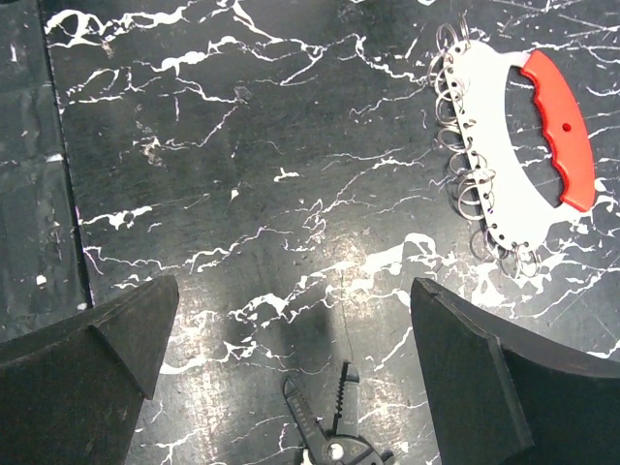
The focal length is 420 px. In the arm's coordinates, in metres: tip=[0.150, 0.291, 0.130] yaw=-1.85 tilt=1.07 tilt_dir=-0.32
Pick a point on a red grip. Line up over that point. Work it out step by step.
Red grip: at (564, 125)
Going straight down, the gripper lands at: (285, 301)
Error right in the picture ≈ 0.193 m
Error up in the picture ≈ 0.120 m
Picture right, in the arm's axes = (cos(yaw), sin(yaw)) = (cos(-1.85), sin(-1.85)) = (-0.276, -0.961)
Picture up, in the arm's axes = (-sin(yaw), cos(yaw)) = (0.961, -0.276)
Move = error right × picture right + error up × picture up = 0.193 × (-0.276, -0.961) + 0.120 × (0.961, -0.276) = (0.062, -0.219) m
Goal = tip + move = (0.150, 0.291) + (0.062, -0.219) = (0.212, 0.072) m
Distance to move = √(0.062² + (-0.219)²) = 0.228 m
Lined up to begin with (within 0.02 m)? 0.228 ≥ 0.02, so no
